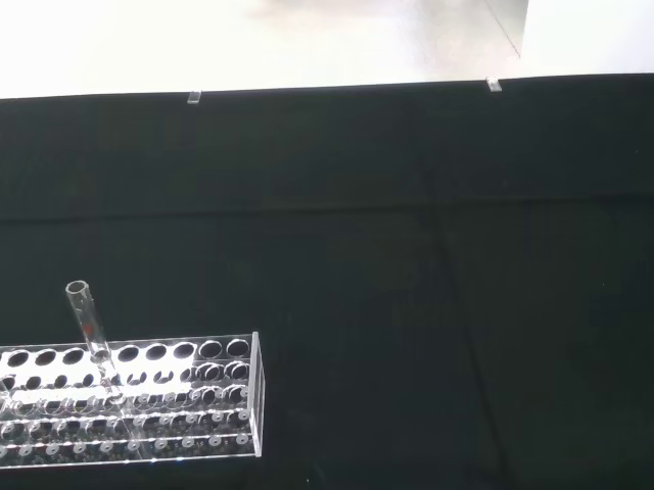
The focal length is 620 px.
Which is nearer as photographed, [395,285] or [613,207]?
[395,285]

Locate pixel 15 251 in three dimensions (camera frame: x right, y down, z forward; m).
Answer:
(-0.377, 0.007, 0.755)

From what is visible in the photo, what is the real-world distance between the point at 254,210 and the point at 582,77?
0.64m

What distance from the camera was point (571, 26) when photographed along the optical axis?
1078mm

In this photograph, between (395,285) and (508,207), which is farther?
(508,207)

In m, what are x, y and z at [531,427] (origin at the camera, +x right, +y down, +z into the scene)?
(0.181, 0.164, 0.566)

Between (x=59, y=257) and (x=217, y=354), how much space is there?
30.3cm

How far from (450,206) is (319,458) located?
0.39 meters

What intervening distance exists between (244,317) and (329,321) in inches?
3.59

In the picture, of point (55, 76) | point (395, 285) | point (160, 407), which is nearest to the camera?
point (160, 407)

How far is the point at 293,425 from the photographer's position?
0.57 metres

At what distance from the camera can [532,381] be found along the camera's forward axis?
1.983ft

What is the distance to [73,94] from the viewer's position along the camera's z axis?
107.0cm

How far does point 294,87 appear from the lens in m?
1.09

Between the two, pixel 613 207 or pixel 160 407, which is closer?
pixel 160 407

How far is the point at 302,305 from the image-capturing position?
682mm

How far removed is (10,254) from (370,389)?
46.3 cm

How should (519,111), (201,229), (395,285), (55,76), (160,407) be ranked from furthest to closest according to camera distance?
1. (55,76)
2. (519,111)
3. (201,229)
4. (395,285)
5. (160,407)

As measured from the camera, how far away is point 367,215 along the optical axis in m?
0.80

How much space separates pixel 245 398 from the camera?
536 mm

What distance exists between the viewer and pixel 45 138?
0.94 meters

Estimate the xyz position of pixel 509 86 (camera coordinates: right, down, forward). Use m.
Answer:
(0.300, -0.268, 1.053)

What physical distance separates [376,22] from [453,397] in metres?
0.77
